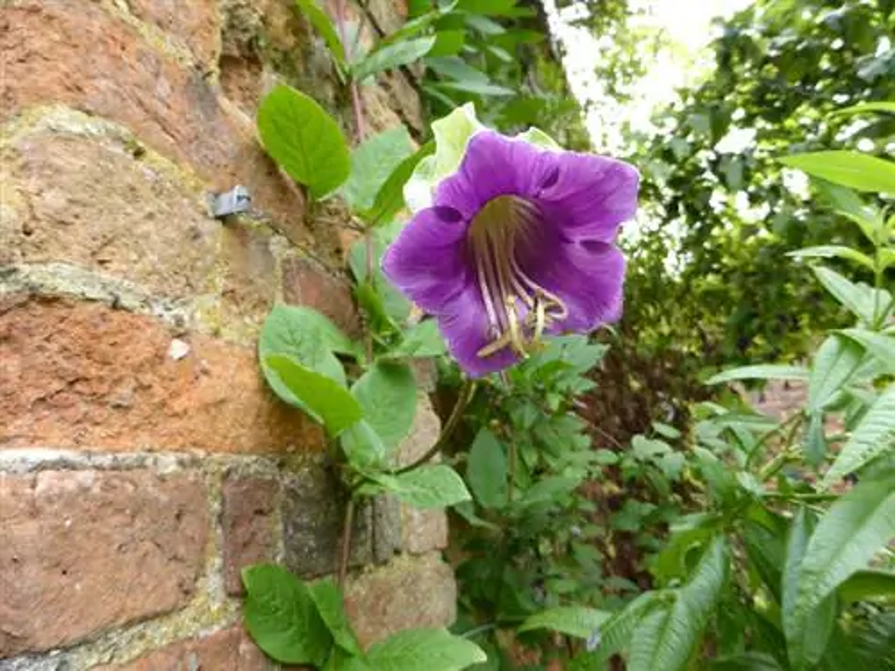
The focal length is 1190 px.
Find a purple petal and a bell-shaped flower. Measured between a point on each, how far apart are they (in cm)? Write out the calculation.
Purple petal: at (496, 172), depth: about 29.9 cm
Bell-shaped flower: at (512, 240), depth: about 33.1 cm
Offset in the image plane: about 1.6 cm
Depth offset = 33.1 - 29.9 = 3.2 cm
Distance = sqrt(offset in the image plane^2 + depth offset^2) = sqrt(1.6^2 + 3.2^2) = 3.6 cm
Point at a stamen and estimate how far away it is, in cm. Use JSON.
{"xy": [511, 278], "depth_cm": 33.0}
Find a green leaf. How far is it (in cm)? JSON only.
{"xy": [303, 140], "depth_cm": 35.5}
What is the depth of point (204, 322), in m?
0.318
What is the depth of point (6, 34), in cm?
28.0
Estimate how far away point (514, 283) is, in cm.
33.0
